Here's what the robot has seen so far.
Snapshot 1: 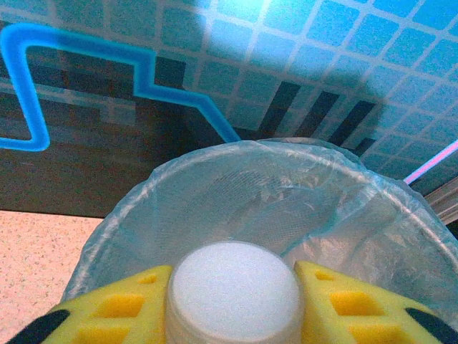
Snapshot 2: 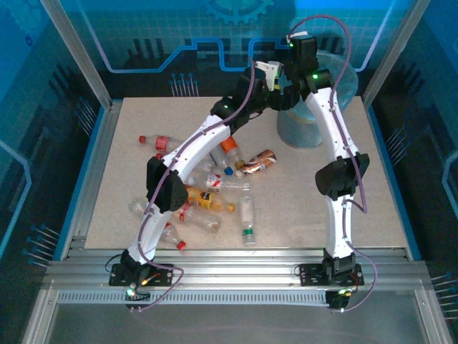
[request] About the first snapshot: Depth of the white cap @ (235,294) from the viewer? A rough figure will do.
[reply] 7 centimeters
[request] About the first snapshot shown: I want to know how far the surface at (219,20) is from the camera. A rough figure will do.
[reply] 21 centimeters
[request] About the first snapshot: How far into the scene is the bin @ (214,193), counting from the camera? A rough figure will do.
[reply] 23 centimeters
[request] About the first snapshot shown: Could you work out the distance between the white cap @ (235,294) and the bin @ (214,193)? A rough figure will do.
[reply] 15 centimeters
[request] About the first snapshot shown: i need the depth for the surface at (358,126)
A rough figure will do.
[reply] 31 centimeters
